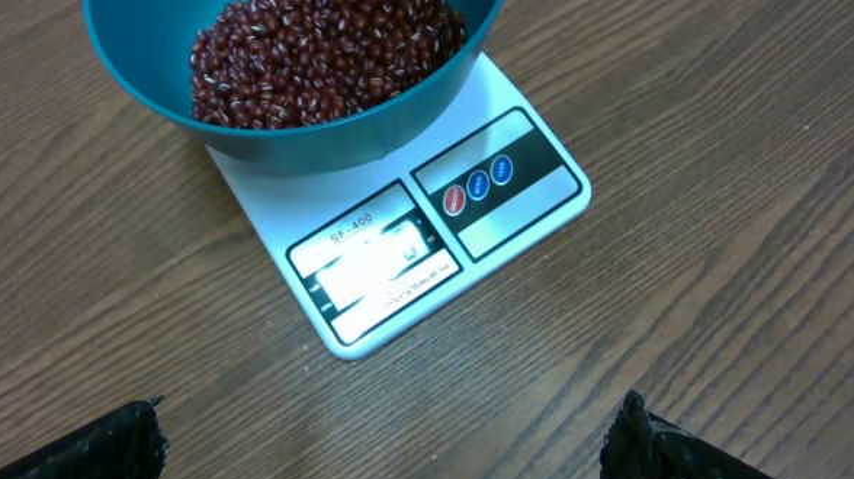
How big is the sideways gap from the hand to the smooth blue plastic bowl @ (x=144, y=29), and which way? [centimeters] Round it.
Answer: Close to 11 cm to the left.
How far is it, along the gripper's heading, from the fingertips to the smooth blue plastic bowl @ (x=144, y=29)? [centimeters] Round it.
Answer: 16 cm ahead.
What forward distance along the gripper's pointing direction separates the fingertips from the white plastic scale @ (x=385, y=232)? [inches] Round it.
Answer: 6 in ahead.
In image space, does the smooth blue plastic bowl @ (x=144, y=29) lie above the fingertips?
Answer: Yes.
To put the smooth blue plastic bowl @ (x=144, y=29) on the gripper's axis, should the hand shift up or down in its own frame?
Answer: Move up.
